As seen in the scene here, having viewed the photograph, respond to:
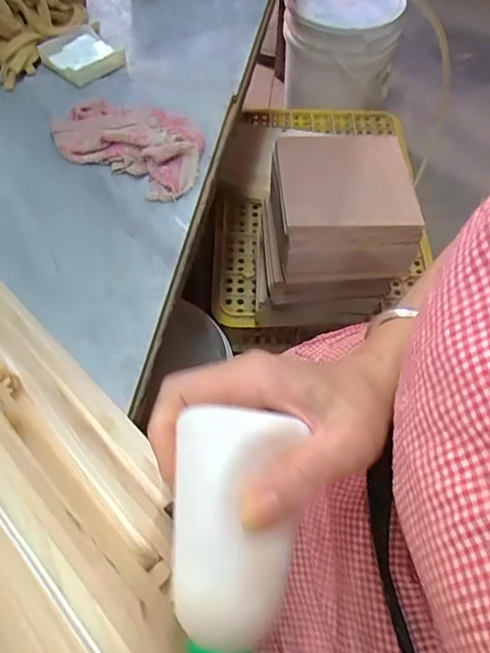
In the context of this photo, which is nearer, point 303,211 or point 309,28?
point 303,211

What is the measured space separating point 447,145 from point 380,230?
4.696ft

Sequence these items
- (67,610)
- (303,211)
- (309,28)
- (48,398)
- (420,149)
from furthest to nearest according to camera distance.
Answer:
(420,149)
(309,28)
(303,211)
(48,398)
(67,610)

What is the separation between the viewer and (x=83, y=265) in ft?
1.450

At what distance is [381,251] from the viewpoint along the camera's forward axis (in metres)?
0.689

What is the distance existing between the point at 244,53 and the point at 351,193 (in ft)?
0.716

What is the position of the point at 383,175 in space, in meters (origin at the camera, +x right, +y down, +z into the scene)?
(0.189, -0.205, 0.692)

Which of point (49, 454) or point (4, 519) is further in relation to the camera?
point (49, 454)

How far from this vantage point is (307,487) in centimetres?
22.4

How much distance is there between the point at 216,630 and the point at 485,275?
0.590ft

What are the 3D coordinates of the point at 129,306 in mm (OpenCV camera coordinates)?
(-93, -16, 411)

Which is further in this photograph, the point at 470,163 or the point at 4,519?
the point at 470,163

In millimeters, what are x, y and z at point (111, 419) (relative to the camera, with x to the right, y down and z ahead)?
(-93, 65, 356)

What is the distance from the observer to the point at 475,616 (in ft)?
0.514

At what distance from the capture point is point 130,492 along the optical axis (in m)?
0.313

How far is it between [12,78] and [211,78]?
216 millimetres

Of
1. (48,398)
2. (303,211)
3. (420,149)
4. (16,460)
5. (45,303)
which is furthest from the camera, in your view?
(420,149)

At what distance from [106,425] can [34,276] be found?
158 millimetres

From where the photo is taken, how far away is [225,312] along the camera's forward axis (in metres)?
0.866

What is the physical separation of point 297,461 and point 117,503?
5.22 inches

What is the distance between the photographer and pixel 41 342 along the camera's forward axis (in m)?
0.382

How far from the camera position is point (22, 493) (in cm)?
28.1

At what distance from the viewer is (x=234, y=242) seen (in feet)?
3.109
